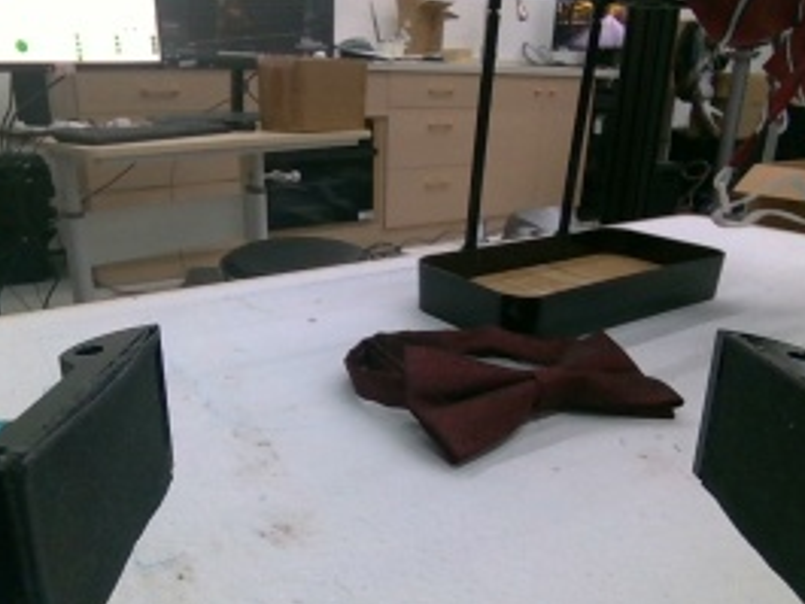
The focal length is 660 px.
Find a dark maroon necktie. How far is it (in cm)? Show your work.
Position in the image: (423, 371)
Opposite edges: (370, 399), (667, 388)
Size in the image = sqrt((667 - 370)^2 + (399 - 388)^2) = 297 px
Actual size ≈ 13.1 cm
Distance from the camera = focal length * actual size / size in the image = 660 * 13.1 / 297 = 29.1 cm
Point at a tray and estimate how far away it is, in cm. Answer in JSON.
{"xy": [487, 292], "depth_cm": 35.5}
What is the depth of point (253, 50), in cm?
187.2
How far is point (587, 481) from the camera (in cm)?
23.8
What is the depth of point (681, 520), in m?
0.217
